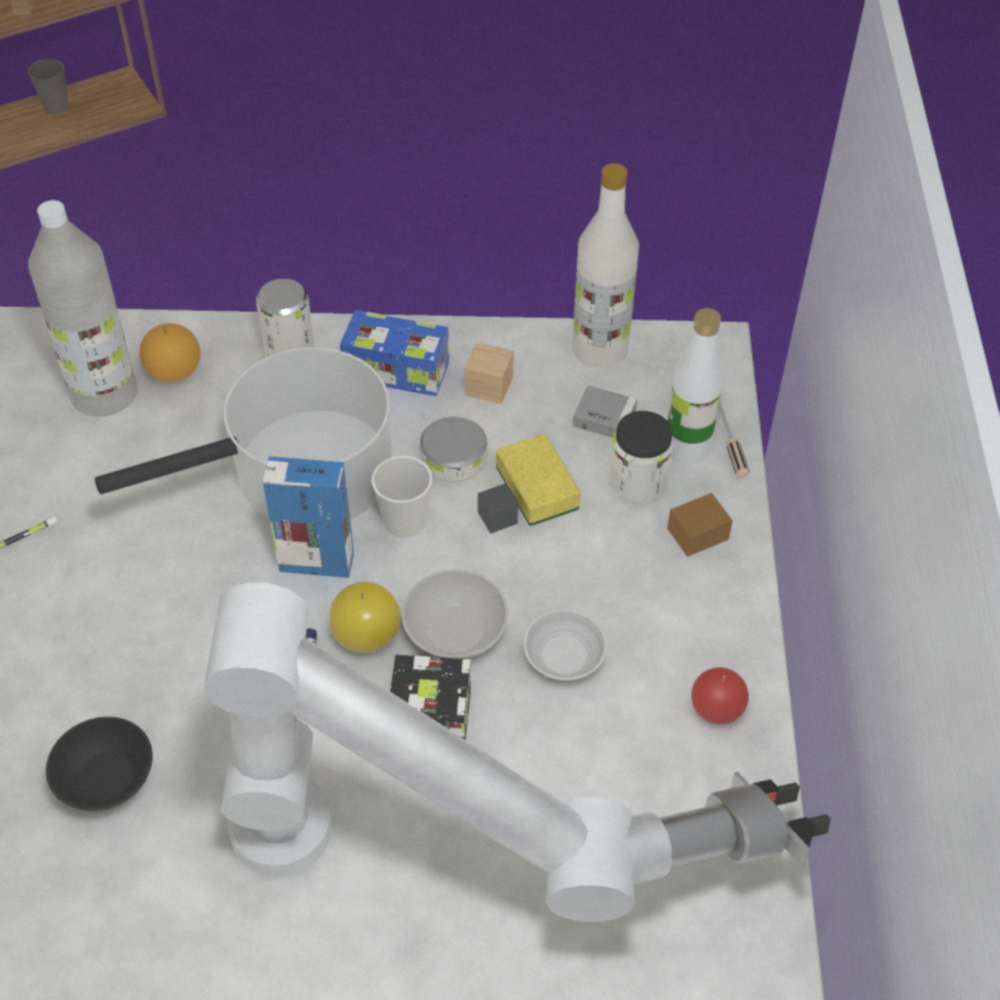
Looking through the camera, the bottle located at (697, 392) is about 6.0 feet away.
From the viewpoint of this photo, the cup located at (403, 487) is 6.1 feet away.
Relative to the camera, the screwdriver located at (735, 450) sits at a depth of 6.3 feet.
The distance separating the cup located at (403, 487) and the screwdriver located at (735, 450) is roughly 1.4 feet.
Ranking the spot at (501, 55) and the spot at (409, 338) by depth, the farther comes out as the spot at (501, 55).
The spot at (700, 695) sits 5.4 feet from the camera.
